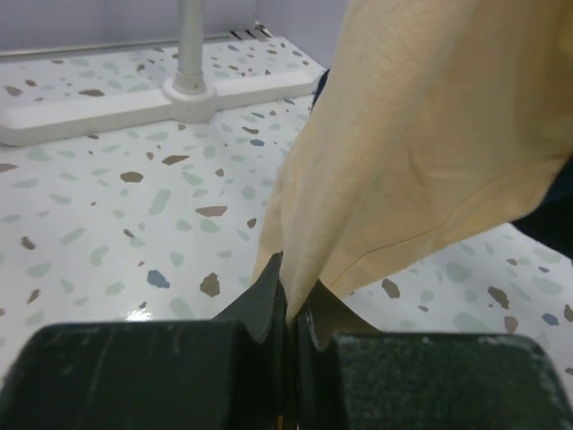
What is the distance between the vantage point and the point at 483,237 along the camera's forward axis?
36.4cm

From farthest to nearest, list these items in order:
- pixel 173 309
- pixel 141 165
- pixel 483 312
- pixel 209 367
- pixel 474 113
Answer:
pixel 141 165
pixel 483 312
pixel 173 309
pixel 474 113
pixel 209 367

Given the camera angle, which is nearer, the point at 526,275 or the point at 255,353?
the point at 255,353

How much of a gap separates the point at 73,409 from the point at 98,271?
9.91 inches

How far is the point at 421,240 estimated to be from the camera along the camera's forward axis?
181 millimetres

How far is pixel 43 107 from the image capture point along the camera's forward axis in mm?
319

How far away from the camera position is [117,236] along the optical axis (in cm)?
27.1

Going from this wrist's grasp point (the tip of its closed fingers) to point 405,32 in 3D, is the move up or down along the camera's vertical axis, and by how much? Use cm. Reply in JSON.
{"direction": "up", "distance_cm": 5.5}

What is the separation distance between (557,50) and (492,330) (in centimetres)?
15.9

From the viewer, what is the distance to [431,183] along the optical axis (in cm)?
16.9

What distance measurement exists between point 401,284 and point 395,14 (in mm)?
261

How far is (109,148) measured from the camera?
13.02 inches

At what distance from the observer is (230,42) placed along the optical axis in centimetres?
53.1

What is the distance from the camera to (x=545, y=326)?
1.002 ft

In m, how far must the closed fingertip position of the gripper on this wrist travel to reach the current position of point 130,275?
0.157

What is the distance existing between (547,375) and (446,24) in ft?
0.209

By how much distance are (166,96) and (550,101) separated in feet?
1.097

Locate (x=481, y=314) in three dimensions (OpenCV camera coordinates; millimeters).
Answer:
(161, 81, 299)

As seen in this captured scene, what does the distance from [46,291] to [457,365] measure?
0.272 metres

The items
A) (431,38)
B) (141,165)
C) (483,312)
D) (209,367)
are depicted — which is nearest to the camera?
(209,367)

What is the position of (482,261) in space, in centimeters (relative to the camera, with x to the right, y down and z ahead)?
(18.4, 4.0, 34.1)

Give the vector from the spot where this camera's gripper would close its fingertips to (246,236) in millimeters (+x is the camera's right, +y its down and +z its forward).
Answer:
(-38, -4, 149)

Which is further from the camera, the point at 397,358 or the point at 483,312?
the point at 483,312

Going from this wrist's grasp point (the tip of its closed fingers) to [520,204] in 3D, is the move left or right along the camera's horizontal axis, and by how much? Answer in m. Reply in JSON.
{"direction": "right", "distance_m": 0.110}

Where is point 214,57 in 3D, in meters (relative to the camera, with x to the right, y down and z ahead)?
(-0.111, -0.227, 0.489)

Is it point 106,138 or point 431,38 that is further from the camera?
point 106,138

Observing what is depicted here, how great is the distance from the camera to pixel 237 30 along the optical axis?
614mm
